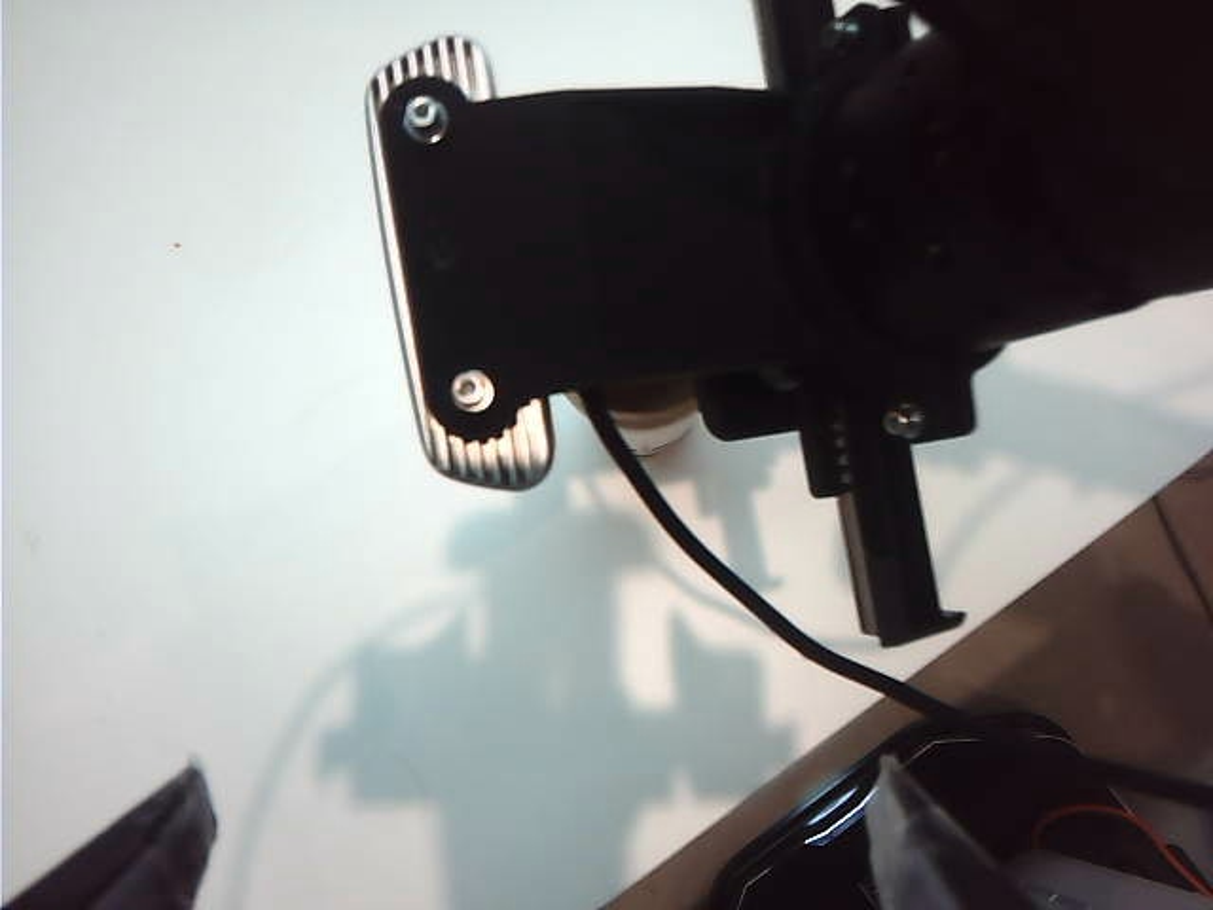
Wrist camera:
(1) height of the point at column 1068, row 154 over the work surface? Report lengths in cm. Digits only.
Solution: 29.7
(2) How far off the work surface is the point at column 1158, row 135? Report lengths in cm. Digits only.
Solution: 31.1
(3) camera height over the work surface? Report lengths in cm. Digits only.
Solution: 40.3
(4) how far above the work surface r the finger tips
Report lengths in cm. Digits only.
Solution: 30.3
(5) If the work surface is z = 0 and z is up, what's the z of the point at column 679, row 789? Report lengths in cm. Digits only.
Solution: 0.0
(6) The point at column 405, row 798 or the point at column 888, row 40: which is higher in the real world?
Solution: point at column 888, row 40
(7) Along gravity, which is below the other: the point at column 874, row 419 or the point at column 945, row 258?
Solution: point at column 874, row 419
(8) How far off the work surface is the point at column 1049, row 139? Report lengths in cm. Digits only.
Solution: 29.6
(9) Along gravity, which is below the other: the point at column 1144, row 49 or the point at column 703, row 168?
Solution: point at column 703, row 168
